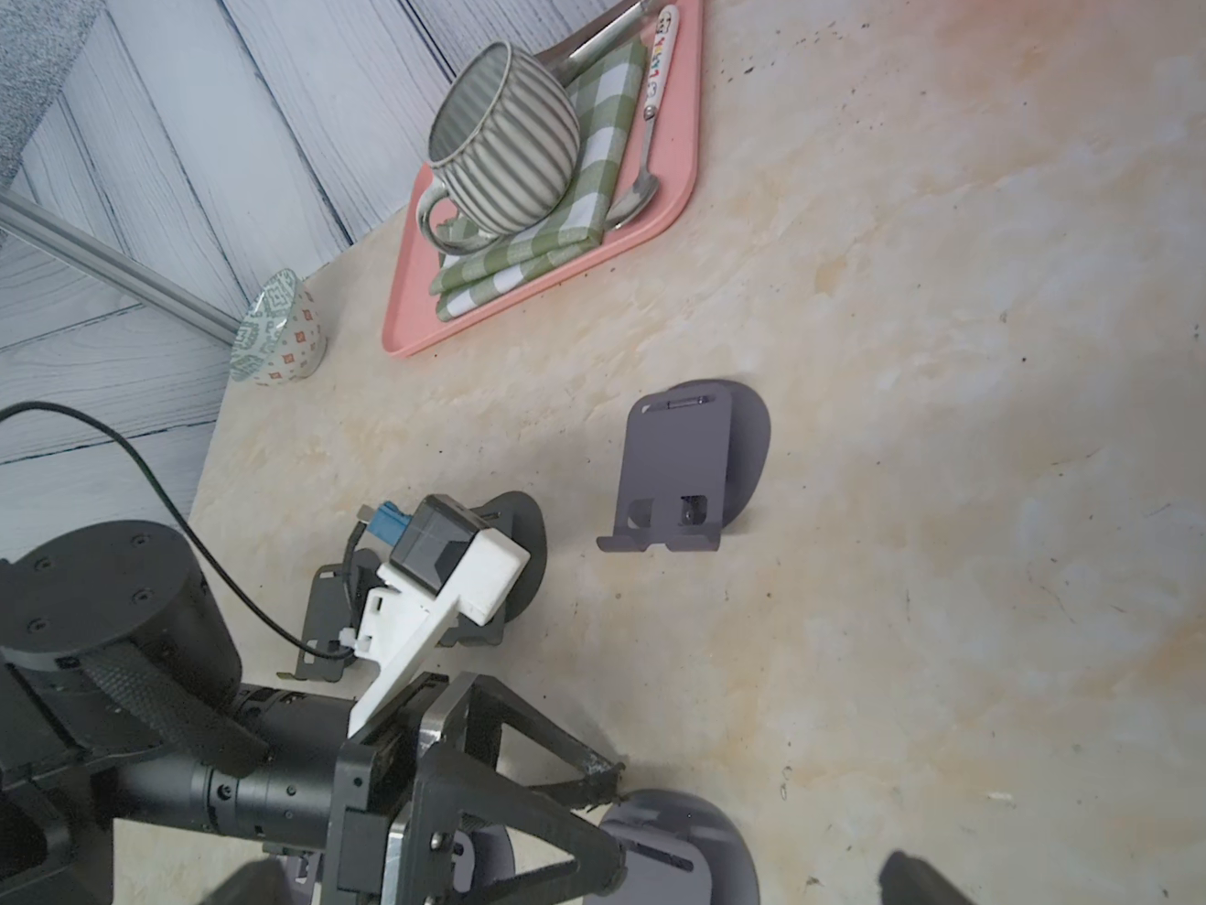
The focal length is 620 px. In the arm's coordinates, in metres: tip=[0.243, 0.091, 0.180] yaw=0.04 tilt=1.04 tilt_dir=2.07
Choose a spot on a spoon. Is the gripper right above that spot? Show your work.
Spoon: at (638, 197)
Spot straight below the gripper: (875, 845)
Offset right in the picture ≈ -0.076 m
Offset up in the picture ≈ 0.338 m
Picture right, in the arm's axes = (cos(yaw), sin(yaw)) = (cos(0.04), sin(0.04)) = (0.999, 0.040)
Picture up, in the arm's axes = (-sin(yaw), cos(yaw)) = (-0.040, 0.999)
Move = offset right · picture right + offset up · picture up = -0.076 · (0.999, 0.040) + 0.338 · (-0.040, 0.999) = (-0.089, 0.335) m
Target = tip + move = (0.243, 0.091) + (-0.089, 0.335) = (0.154, 0.426) m
Length of the move = √((-0.089)² + 0.335²) = 0.347 m
Lined up (within 0.02 m)? 0.347 ≥ 0.02, so no
